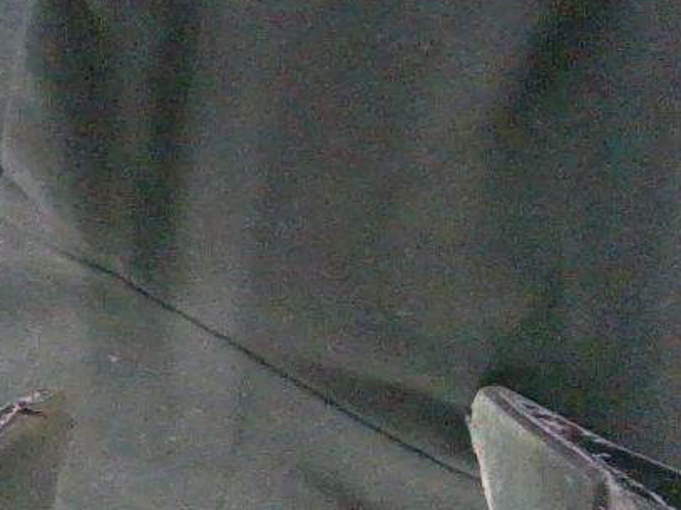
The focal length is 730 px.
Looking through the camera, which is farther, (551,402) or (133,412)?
(133,412)

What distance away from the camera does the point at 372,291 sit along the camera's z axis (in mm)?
149

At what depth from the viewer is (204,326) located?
0.161 metres

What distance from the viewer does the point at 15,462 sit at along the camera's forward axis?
113 mm

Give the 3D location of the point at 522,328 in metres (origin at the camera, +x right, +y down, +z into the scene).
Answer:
(0.035, 0.015, 0.144)

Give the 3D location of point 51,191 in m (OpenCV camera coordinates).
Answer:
(-0.065, -0.014, 0.159)

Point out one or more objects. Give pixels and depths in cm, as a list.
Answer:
- black t-shirt (365,159): 14.1 cm

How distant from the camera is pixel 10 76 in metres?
0.152

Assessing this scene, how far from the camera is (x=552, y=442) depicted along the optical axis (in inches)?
4.43

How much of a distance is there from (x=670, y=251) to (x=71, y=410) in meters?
0.142

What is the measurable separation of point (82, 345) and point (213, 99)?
7.0 cm

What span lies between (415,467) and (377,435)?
1.1 cm

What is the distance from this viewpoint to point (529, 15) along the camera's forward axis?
12.7cm

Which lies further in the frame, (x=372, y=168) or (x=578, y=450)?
(x=372, y=168)

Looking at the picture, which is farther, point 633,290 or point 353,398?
point 353,398

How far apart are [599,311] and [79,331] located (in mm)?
116

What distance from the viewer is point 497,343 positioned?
0.147 meters

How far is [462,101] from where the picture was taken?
134 millimetres
